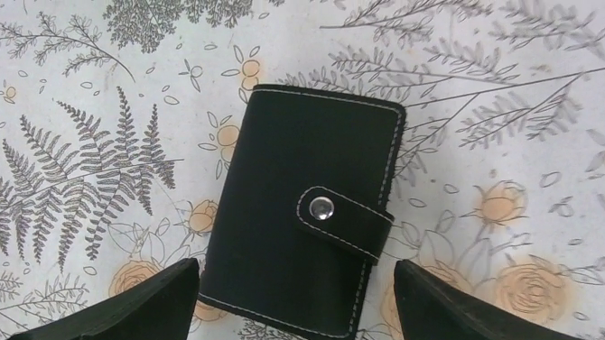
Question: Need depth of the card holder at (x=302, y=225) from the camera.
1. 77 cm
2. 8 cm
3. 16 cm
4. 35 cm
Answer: 3. 16 cm

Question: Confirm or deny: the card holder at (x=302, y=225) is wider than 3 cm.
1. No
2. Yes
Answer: 2. Yes

